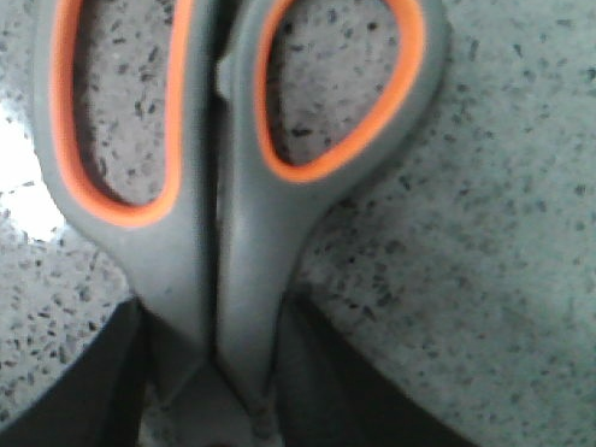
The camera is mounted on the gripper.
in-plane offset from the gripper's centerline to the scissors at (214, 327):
Left: 0.1 cm, up: 0.3 cm.
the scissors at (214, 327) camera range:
11.7 cm.
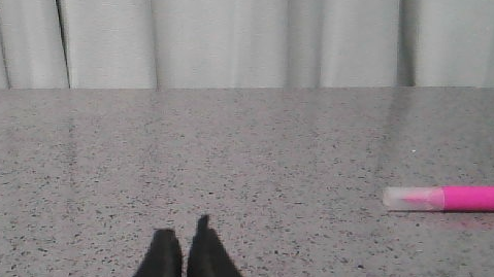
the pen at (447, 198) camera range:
33.2 cm.
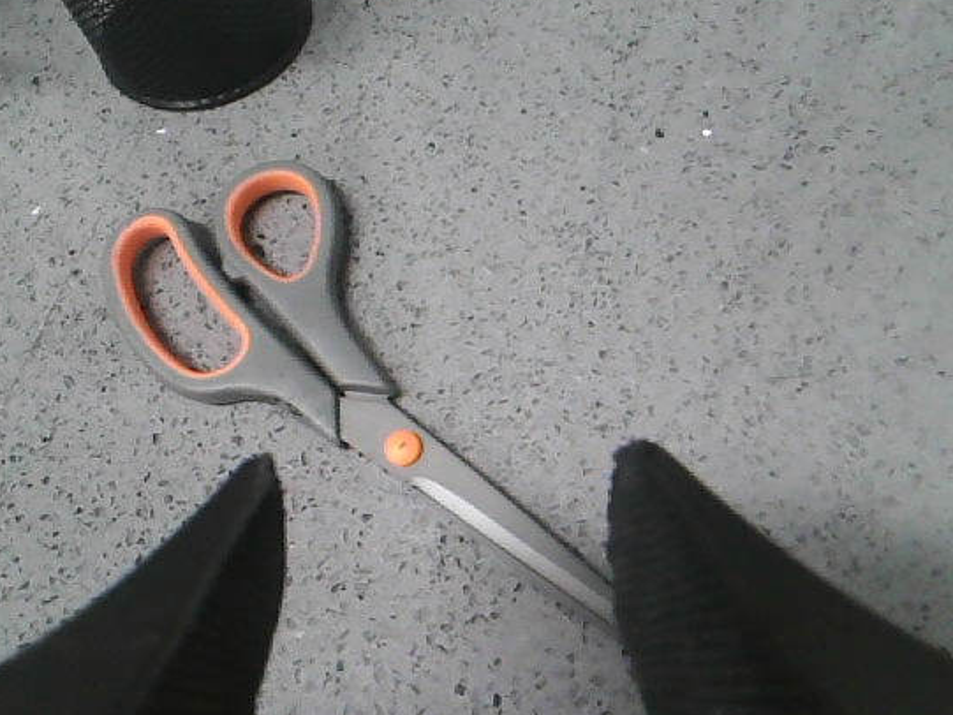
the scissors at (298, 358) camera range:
24.8 cm.
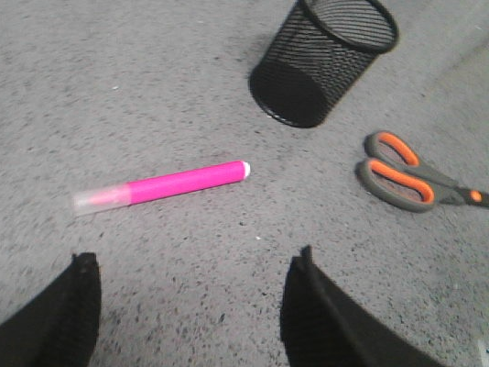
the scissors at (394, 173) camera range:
38.8 cm.
